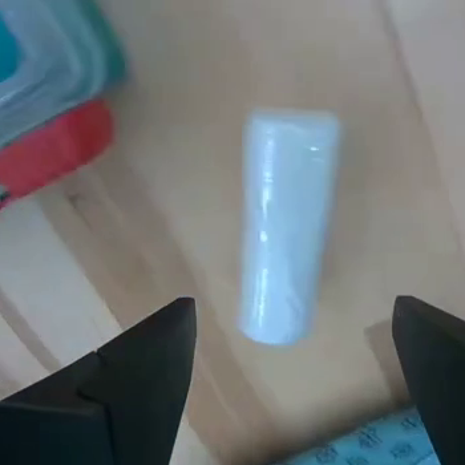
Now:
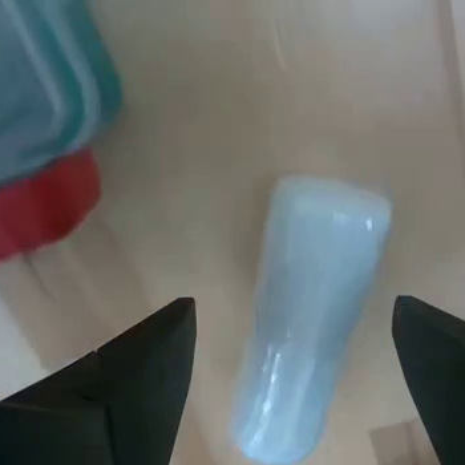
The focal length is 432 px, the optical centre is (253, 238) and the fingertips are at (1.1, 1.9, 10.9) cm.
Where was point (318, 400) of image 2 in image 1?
[305, 290]
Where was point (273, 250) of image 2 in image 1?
[252, 174]
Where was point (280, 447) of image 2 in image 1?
[281, 331]
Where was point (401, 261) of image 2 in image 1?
[364, 173]
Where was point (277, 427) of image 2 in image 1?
[274, 316]
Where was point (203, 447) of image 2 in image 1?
[224, 340]
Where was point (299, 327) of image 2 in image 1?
[281, 237]
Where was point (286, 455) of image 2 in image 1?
[286, 337]
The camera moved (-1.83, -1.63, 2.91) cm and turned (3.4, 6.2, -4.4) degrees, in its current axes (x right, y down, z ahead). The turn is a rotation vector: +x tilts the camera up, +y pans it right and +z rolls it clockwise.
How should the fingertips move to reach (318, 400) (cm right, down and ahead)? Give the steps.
In image 1: (305, 290)
Lens distortion: small
Without the rotation = (305, 290) rotated by (-3.4, -6.2, 4.4) degrees = (253, 318)
Shift in y = 318 - 400 = -82 px
Pixels from centre = 318 - 238 = 80 px
Depth = (focal length * move down - pixels from centre * move ahead) / shift = (432 * (-1.63) - 80 * 2.91) / (-82) = (-704.16 - 232.8) / (-82) = -936.96 / (-82) = 11.4 cm
Right of the camera = (x - centre x) * depth / focal length = (318 - 253) * 11.4 / 432 = 1.7 cm
Down from the camera = (y - centre y) * depth / focal length = (400 - 238) * 11.4 / 432 = 4.3 cm
From the fingertips = (right, down, depth) - fingertips = (1.7, 4.3, 11.4) - (1.1, 1.9, 10.9) = (0.6, 2.4, 0.5) cm
Is that point where the fingertips would close? no
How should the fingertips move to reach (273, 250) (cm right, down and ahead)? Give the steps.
In image 1: (252, 174)
Lens distortion: small
Without the rotation = (252, 174) rotated by (-3.4, -6.2, 4.4) degrees = (209, 198)
Shift in x = 209 - 273 = -64 px
Pixels from centre = 209 - 253 = -44 px
Depth = (focal length * move right - pixels from centre * move ahead) / shift = (432 * (-1.83) - (-44) * 2.91) / (-64) = (-790.56 - (-128.04)) / (-64) = -662.52 / (-64) = 10.4 cm
Right of the camera = (x - centre x) * depth / focal length = (273 - 253) * 10.4 / 432 = 0.5 cm
Down from the camera = (y - centre y) * depth / focal length = (250 - 238) * 10.4 / 432 = 0.3 cm
From the fingertips = (right, down, depth) - fingertips = (0.5, 0.3, 10.4) - (1.1, 1.9, 10.9) = (-0.6, -1.6, -0.5) cm
Is that point where the fingertips would close? maybe
